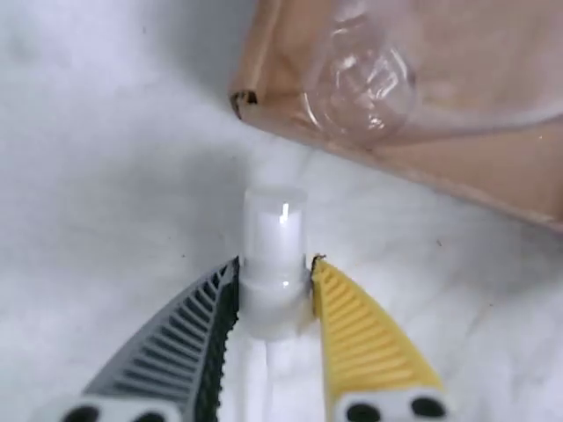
the cardboard box at (458,167) depth (m)	0.150
depth to the spot at pixel (12,186) (m)	0.135
viewer distance to the spot at pixel (403,288) (m)	0.151
far object the spot at pixel (135,76) vs the spot at pixel (391,352)	spot at pixel (135,76)
the spot at pixel (407,223) distance from viewpoint (m)	0.151
the spot at pixel (404,200) z-depth (m)	0.150
distance from camera to the spot at pixel (208,54) (m)	0.141
the spot at pixel (12,186) → the cardboard box at (458,167) length (m)	0.158
